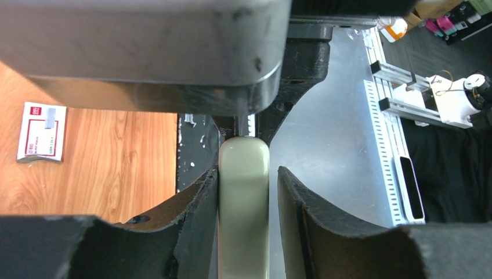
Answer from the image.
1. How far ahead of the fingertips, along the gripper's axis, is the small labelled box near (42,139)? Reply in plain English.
Depth-wise, along the approach, the small labelled box near (42,139) lies in front of the fingers by 96 millimetres.
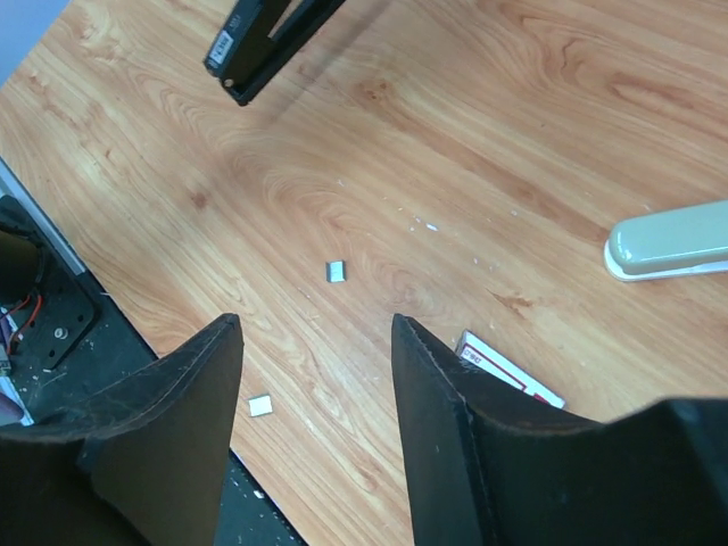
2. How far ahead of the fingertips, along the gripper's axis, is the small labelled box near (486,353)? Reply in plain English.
Depth-wise, along the approach, the small labelled box near (486,353) lies in front of the fingers by 68 millimetres.
